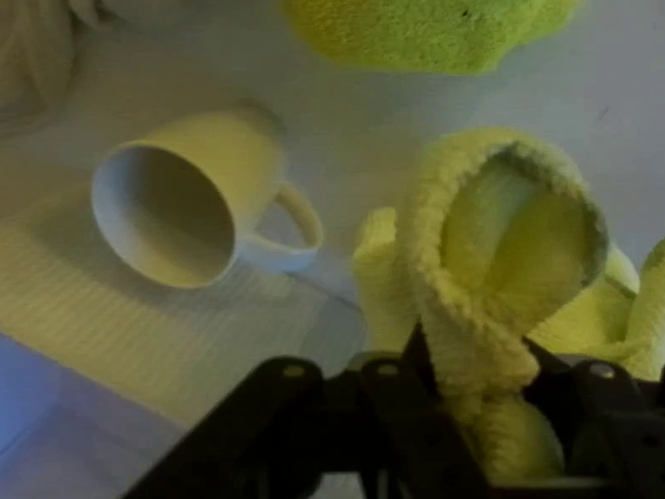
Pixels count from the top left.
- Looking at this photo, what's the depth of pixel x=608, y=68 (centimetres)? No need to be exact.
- approx. 31 cm
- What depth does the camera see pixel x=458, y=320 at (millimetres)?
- approx. 128 mm
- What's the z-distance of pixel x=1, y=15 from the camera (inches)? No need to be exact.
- approx. 16 in
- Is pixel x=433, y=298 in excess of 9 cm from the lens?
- yes
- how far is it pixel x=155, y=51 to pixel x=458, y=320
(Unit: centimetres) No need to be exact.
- approx. 32 cm
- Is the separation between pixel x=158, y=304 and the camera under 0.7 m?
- yes
